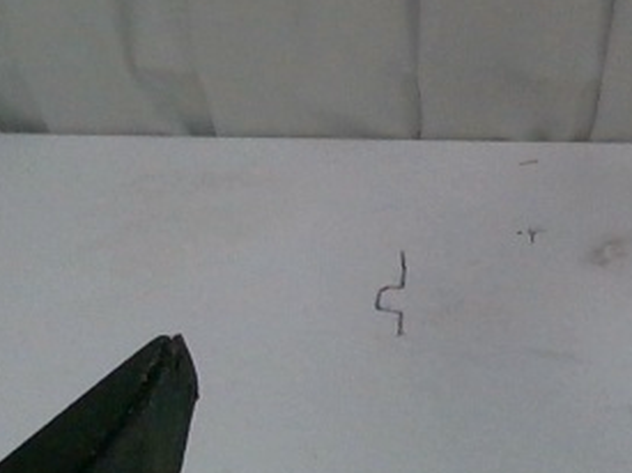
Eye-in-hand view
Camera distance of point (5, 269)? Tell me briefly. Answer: Point (5, 269) is at a depth of 22in.
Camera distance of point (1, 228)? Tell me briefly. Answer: Point (1, 228) is at a depth of 23in.
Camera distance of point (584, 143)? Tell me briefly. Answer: Point (584, 143) is at a depth of 25in.
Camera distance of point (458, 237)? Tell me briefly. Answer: Point (458, 237) is at a depth of 22in.
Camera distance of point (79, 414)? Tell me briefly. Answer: Point (79, 414) is at a depth of 4in.
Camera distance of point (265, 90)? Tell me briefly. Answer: Point (265, 90) is at a depth of 25in.
